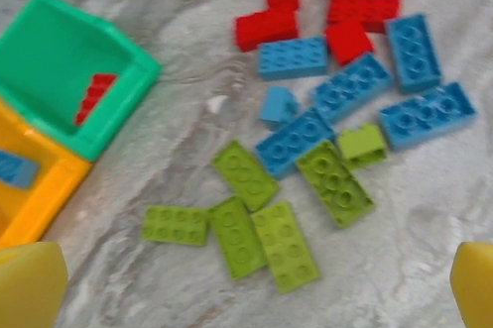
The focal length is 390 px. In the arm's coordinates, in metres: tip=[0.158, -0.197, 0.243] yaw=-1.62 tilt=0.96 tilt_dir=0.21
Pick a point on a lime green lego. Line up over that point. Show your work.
Lime green lego: at (237, 164)
Spot straight below the gripper: (367, 298)
Offset right in the picture ≈ -0.098 m
Offset up in the picture ≈ 0.110 m
Picture right, in the arm's axes = (cos(yaw), sin(yaw)) = (cos(-1.62), sin(-1.62)) = (-0.049, -0.999)
Picture up, in the arm's axes = (-sin(yaw), cos(yaw)) = (0.999, -0.049)
Move = offset right × picture right + offset up × picture up = -0.098 × (-0.049, -0.999) + 0.110 × (0.999, -0.049) = (0.115, 0.093) m
New position = tip + move = (0.158, -0.197) + (0.115, 0.093) = (0.273, -0.104) m
Distance to move = √(0.115² + 0.093²) = 0.148 m
Lined up before the move (within 0.02 m)? 0.148 ≥ 0.02, so no
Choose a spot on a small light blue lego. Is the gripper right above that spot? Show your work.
Small light blue lego: at (441, 110)
Spot straight below the gripper: (367, 298)
Offset right in the picture ≈ 0.075 m
Offset up in the picture ≈ 0.129 m
Picture right, in the arm's axes = (cos(yaw), sin(yaw)) = (cos(-1.62), sin(-1.62)) = (-0.049, -0.999)
Picture up, in the arm's axes = (-sin(yaw), cos(yaw)) = (0.999, -0.049)
Move = offset right × picture right + offset up × picture up = 0.075 × (-0.049, -0.999) + 0.129 × (0.999, -0.049) = (0.125, -0.081) m
New position = tip + move = (0.158, -0.197) + (0.125, -0.081) = (0.283, -0.278) m
Distance to move = √(0.125² + (-0.081)²) = 0.149 m
Lined up (within 0.02 m)? 0.149 ≥ 0.02, so no
